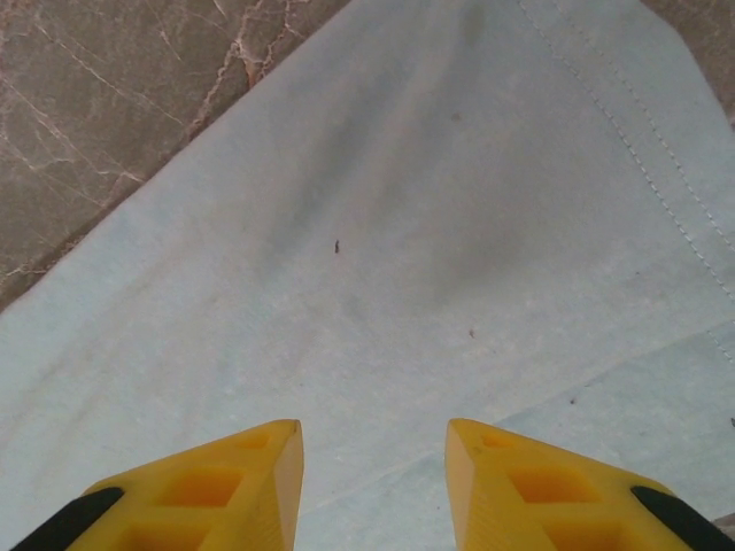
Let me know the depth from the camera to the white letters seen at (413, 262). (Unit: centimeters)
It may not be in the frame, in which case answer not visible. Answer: not visible
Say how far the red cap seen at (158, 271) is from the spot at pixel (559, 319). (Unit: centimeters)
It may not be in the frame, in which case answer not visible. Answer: not visible
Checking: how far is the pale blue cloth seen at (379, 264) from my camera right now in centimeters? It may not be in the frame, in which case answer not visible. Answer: 14.0 centimeters
